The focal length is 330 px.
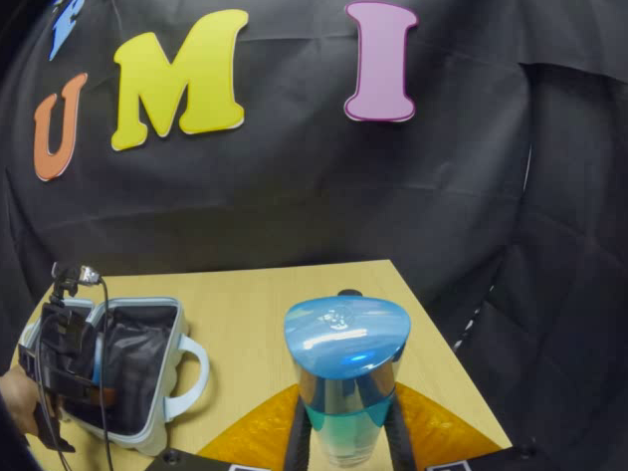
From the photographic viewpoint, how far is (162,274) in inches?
30.60

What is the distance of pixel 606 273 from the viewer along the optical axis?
54.7 cm

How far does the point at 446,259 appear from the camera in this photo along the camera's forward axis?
0.873m

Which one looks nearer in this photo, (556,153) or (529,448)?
(529,448)

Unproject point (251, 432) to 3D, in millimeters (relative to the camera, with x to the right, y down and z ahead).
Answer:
(-23, 75, 91)

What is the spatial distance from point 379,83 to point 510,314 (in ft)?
2.751

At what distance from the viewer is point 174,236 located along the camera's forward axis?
741 mm

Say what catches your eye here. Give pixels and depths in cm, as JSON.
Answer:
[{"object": "blue cap", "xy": [345, 364], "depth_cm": 8.2}, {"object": "wooden table", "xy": [266, 304], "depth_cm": 66.1}, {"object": "small pale open suitcase", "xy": [146, 364], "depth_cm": 42.6}, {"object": "pale handle", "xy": [190, 374], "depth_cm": 45.6}]

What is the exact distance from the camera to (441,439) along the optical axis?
0.078 m

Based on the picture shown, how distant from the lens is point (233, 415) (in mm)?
383

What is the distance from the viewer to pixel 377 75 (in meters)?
0.650

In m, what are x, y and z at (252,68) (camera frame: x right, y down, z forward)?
(-0.139, -0.417, 0.621)

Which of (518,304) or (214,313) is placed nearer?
(214,313)

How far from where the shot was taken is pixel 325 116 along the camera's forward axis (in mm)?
674

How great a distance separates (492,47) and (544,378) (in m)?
1.093

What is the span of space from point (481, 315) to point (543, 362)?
1.014ft

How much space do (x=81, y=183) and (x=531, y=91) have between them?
121.1cm
